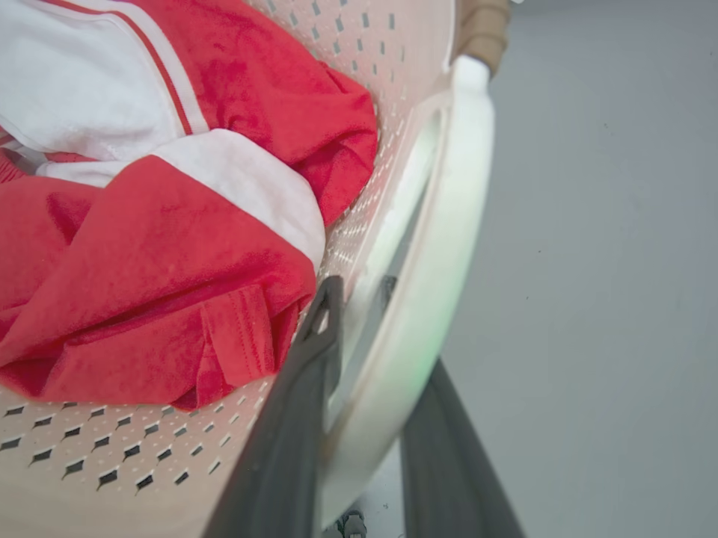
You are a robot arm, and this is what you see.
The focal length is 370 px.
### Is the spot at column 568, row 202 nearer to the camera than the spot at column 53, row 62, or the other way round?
The spot at column 53, row 62 sits closer.

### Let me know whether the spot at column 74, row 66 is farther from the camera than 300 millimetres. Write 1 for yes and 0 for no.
0

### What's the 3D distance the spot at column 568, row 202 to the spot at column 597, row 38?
Around 208 millimetres.

